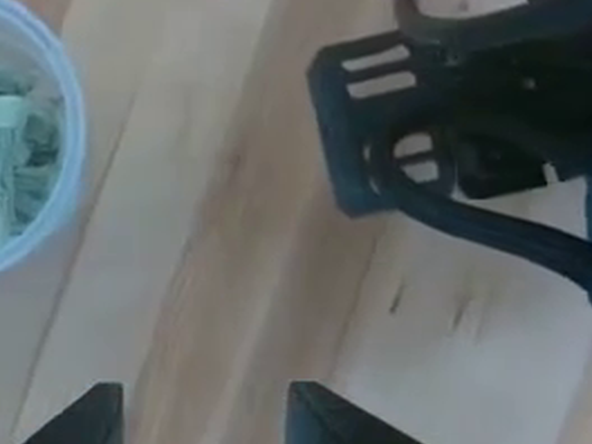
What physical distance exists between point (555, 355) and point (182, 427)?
16.1 cm

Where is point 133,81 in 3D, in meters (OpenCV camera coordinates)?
(-0.074, -0.064, 0.329)

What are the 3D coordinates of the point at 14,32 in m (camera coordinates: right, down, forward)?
(-0.098, -0.067, 0.246)

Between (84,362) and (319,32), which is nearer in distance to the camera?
(84,362)

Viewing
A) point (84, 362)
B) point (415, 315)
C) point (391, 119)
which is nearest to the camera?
point (391, 119)

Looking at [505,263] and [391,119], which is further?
[505,263]

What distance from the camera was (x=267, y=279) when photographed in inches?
12.77

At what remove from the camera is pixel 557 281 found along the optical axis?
1.109 feet

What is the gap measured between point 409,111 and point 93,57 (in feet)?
0.54

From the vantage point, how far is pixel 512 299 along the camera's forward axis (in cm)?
33.5

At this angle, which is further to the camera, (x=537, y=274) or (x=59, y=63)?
(x=537, y=274)

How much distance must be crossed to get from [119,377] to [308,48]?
16.9cm

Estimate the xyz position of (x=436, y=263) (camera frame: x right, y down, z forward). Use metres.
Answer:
(0.058, 0.019, 0.334)

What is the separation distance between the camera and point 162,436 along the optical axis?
31.0 cm

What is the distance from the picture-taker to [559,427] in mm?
330

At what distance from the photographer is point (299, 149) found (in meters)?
0.33

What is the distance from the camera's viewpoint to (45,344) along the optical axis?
0.31 metres

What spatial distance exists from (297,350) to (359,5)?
6.12 inches

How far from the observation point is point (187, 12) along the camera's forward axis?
0.34 m

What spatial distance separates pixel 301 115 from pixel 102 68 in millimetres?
92

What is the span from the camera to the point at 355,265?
329 mm

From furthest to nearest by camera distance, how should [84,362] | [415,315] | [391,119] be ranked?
[415,315]
[84,362]
[391,119]

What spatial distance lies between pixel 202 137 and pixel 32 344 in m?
0.12
